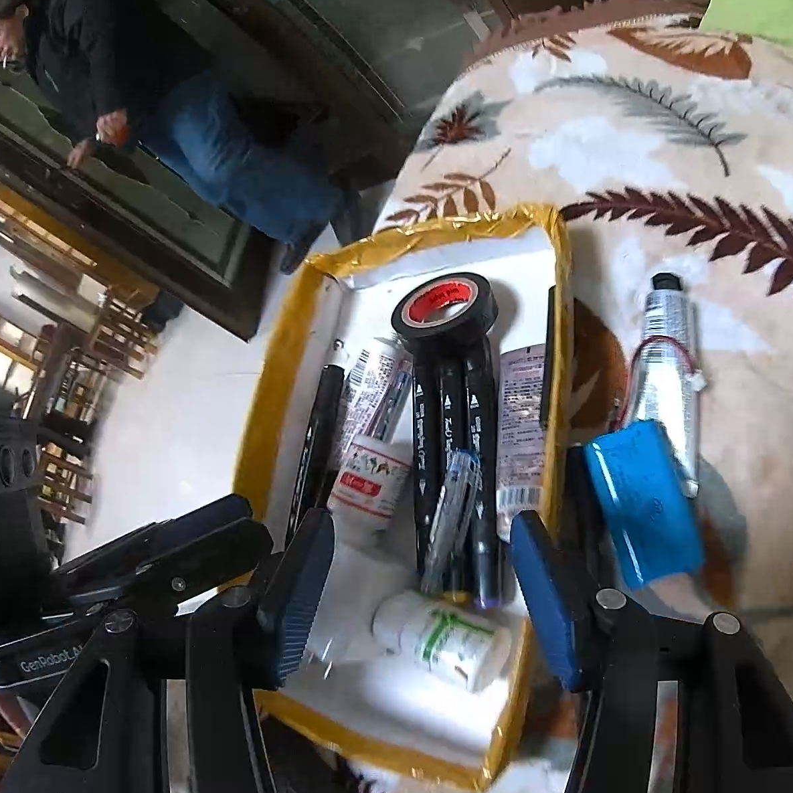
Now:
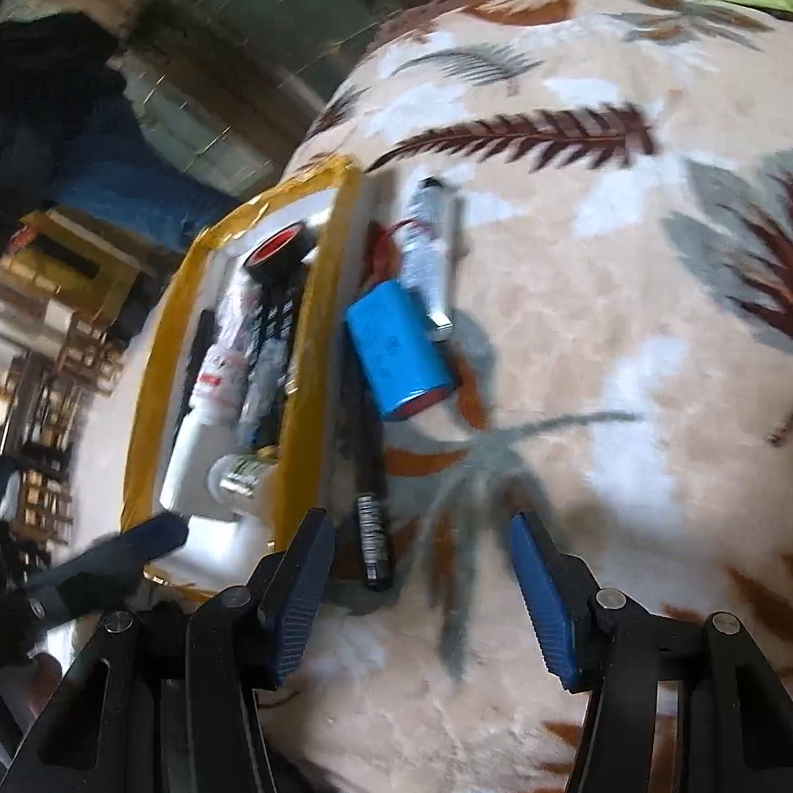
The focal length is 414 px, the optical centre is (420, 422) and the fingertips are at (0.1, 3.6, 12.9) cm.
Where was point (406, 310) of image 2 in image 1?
[669, 464]
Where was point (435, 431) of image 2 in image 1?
[676, 601]
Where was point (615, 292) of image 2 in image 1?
out of view
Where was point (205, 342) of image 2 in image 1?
[330, 407]
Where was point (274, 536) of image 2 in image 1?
[499, 726]
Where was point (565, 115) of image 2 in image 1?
out of view
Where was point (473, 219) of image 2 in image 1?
[710, 340]
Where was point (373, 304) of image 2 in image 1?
[631, 448]
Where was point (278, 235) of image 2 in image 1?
[438, 284]
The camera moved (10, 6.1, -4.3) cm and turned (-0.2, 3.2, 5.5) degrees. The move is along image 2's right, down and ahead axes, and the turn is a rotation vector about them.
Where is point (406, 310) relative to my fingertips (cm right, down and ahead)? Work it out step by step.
In image 1: (669, 464)
Lens distortion: too large to triangulate
Depth ≈ 19.5 cm
Right of the camera = (x - centre x) × depth / focal length = (406 - 420) × 19.5 / 414 = -0.7 cm
Down from the camera = (y - centre y) × depth / focal length = (310 - 422) × 19.5 / 414 = -5.3 cm
Offset = (right, down, depth) - fingertips = (-0.7, -5.3, 19.5) - (0.1, 3.6, 12.9) = (-0.8, -8.9, 6.6) cm
Would the fingertips close on that exact spot? no
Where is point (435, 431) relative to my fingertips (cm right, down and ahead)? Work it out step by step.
In image 1: (676, 601)
Lens distortion: too large to triangulate
Depth ≈ 18.5 cm
Right of the camera = (x - centre x) × depth / focal length = (435 - 420) × 18.5 / 414 = 0.7 cm
Down from the camera = (y - centre y) × depth / focal length = (431 - 422) × 18.5 / 414 = 0.4 cm
Offset = (right, down, depth) - fingertips = (0.7, 0.4, 18.5) - (0.1, 3.6, 12.9) = (0.6, -3.2, 5.6) cm
Would the fingertips close on that exact spot? no
